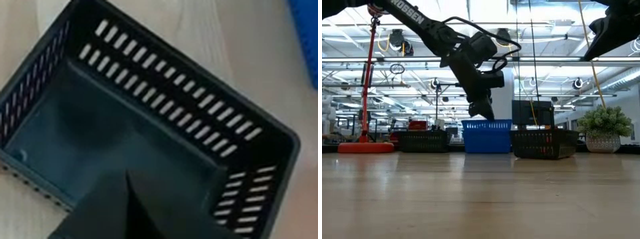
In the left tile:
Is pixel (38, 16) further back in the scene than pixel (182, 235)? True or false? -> true
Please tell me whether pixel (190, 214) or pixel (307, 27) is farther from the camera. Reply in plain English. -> That would be pixel (307, 27).
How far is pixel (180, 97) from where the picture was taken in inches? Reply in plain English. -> It's about 12.4 inches away.
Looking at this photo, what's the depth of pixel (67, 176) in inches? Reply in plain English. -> It's about 11.7 inches away.
